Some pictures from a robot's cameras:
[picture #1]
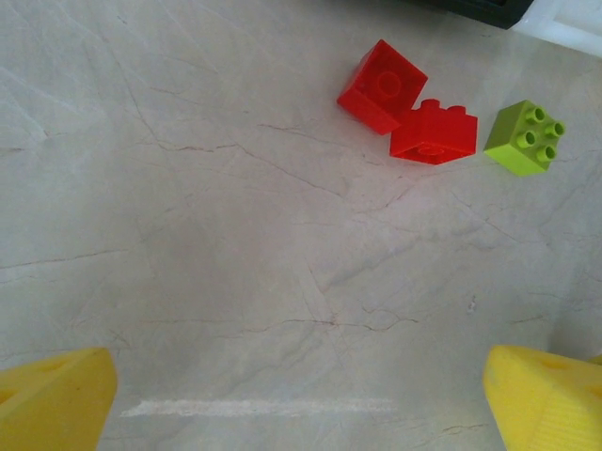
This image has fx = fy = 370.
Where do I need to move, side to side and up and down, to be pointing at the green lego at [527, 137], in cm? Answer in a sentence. In the plane perpendicular to the gripper's axis, the tool must move to align with the green lego at [527, 137] by 13.2 cm right and 2.7 cm up.
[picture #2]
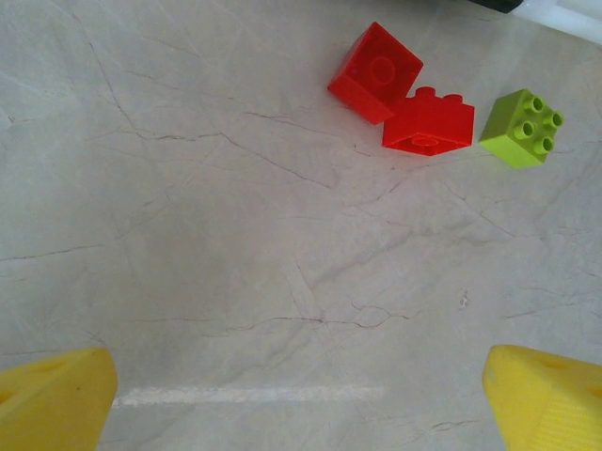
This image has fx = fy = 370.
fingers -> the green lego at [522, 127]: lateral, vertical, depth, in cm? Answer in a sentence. In gripper coordinates, the offset from the fingertips to the green lego at [522, 127] is 12.0 cm right, 3.5 cm up and 13.0 cm forward.
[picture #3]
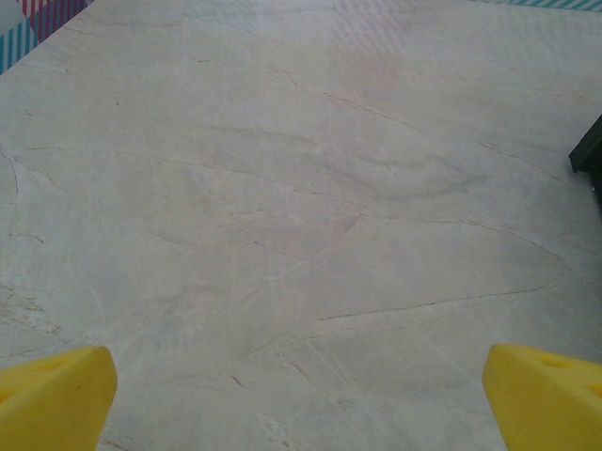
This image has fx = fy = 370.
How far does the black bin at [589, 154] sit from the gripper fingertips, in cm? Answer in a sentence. Measured from the fingertips, the black bin at [589, 154] is 19.5 cm away.
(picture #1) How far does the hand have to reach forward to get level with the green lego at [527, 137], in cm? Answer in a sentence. Ignoring sideways offset, the green lego at [527, 137] is ahead of the fingertips along the gripper's axis by 14.2 cm.
